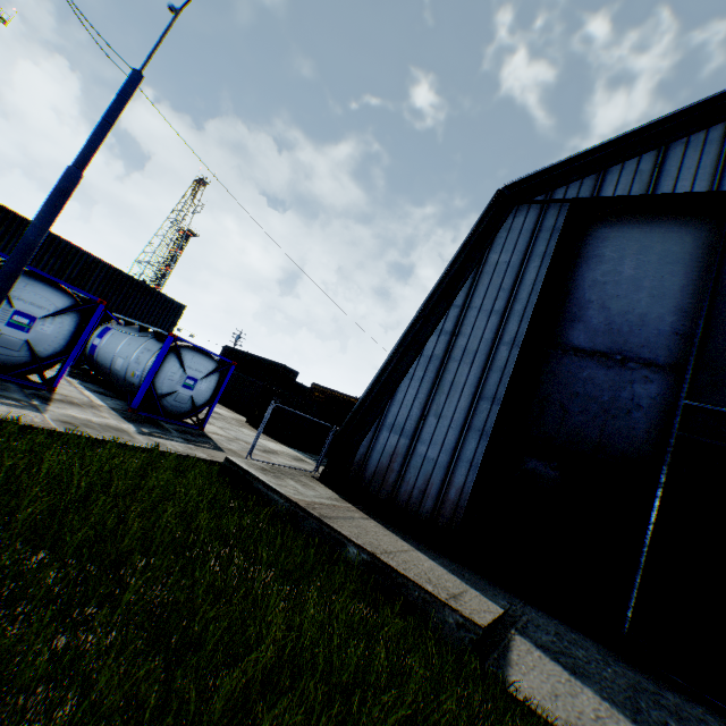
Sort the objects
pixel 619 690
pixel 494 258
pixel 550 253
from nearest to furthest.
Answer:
pixel 619 690 < pixel 550 253 < pixel 494 258

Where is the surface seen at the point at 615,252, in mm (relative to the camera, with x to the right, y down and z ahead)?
(7056, -3092, 10148)

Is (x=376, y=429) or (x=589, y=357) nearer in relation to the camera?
(x=589, y=357)

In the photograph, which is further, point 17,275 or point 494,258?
point 494,258

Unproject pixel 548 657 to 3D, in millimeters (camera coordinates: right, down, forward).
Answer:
(2948, 4679, 5770)

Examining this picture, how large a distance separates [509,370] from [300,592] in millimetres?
7537

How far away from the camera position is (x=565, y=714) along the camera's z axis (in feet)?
15.6

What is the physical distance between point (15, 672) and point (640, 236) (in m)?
13.7

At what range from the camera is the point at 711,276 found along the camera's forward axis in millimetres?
8180

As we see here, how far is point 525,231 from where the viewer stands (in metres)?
11.3

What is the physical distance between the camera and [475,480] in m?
9.16

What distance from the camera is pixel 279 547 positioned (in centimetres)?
641

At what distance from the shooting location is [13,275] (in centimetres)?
721

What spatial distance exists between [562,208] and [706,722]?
1144 centimetres

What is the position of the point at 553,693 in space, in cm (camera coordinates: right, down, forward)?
(264, 460, 505)

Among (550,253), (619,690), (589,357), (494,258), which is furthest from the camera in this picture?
(494,258)

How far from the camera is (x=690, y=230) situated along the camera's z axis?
30.8 ft

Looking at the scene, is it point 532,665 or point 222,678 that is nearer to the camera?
point 222,678

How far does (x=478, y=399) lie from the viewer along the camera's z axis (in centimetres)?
1007

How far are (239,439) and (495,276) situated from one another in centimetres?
1252

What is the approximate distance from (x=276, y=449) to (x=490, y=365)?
11.8 metres

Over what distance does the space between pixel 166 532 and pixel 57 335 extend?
8.93 metres

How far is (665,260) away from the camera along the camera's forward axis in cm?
944
